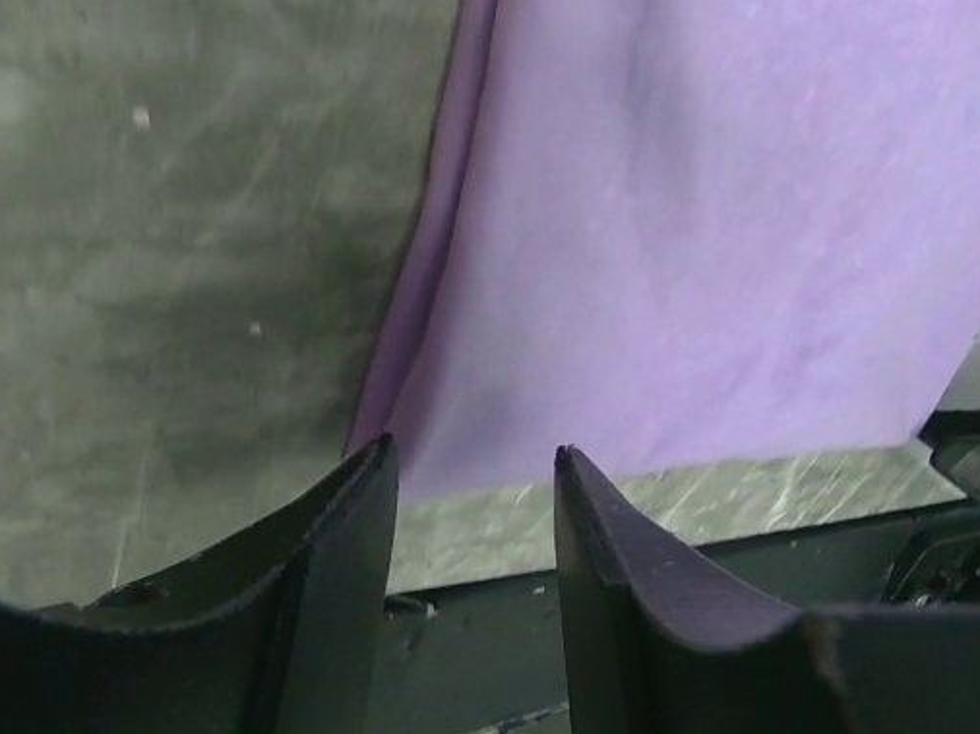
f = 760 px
How far are the tips of the gripper jaws from the lavender cloth at (760, 142)? Tell me briefly. Straight-line range from the fingertips to the lavender cloth at (760, 142): 0.105 m.
